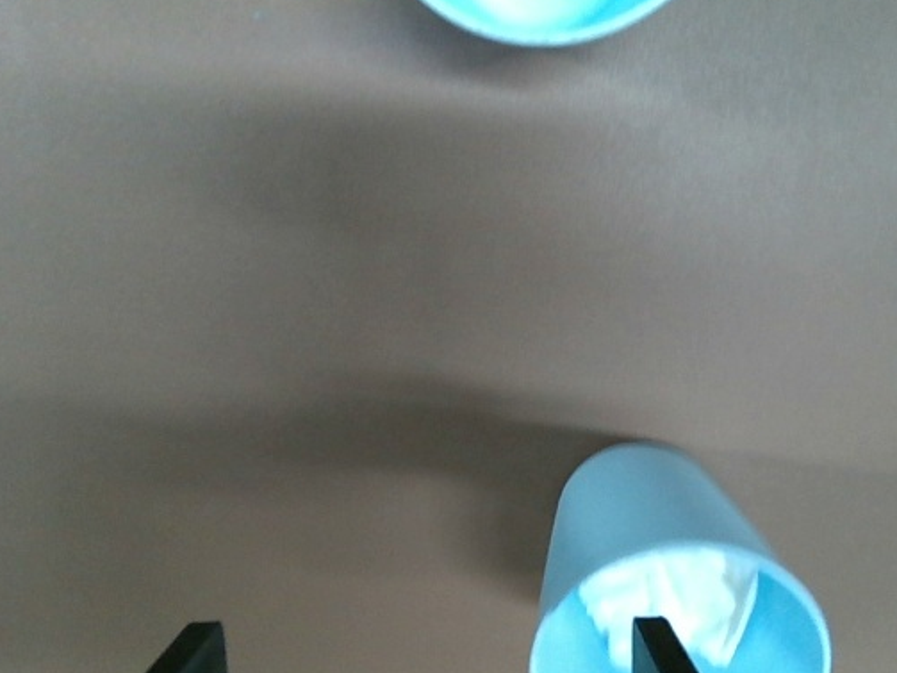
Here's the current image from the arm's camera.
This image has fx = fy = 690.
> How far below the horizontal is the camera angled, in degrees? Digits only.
72
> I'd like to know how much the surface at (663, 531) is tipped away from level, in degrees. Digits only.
84
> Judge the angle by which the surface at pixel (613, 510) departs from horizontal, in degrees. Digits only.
84
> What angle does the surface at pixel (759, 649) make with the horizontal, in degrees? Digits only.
81
